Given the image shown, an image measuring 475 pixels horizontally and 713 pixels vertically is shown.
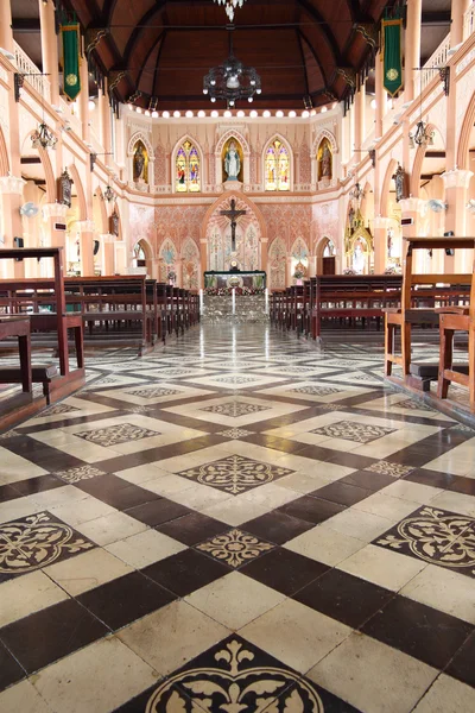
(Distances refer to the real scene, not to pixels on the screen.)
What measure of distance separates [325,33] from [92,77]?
9350 millimetres

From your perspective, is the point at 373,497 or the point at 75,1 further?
the point at 75,1

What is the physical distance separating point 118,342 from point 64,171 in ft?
33.6

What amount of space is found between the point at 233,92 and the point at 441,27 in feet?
23.3

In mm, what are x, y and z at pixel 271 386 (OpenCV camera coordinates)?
(308, 276, 4812)

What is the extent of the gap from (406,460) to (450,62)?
12.8 metres

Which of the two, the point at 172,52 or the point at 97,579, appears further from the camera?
the point at 172,52

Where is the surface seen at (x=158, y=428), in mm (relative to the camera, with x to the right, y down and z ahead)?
(-499, 454, 3340)

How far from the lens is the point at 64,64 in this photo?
15000 millimetres

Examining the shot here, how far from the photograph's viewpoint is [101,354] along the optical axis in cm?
780

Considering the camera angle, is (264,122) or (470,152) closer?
(470,152)

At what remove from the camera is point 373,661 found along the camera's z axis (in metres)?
1.20

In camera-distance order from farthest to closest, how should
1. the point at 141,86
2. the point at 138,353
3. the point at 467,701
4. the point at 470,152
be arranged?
1. the point at 141,86
2. the point at 470,152
3. the point at 138,353
4. the point at 467,701

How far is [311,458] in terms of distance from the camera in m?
2.69

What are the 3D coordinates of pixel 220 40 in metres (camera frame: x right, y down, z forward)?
(-0.78, -14.19, 23.80)

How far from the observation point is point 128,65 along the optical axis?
848 inches

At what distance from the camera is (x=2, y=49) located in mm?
11336

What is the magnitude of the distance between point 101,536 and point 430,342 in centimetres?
769

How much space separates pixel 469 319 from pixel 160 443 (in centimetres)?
202

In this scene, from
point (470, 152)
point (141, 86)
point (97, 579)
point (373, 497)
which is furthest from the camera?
point (141, 86)

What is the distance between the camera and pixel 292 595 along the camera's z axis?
146cm

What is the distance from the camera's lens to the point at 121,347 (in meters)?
8.98

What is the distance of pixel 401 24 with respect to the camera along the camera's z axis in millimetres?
15109
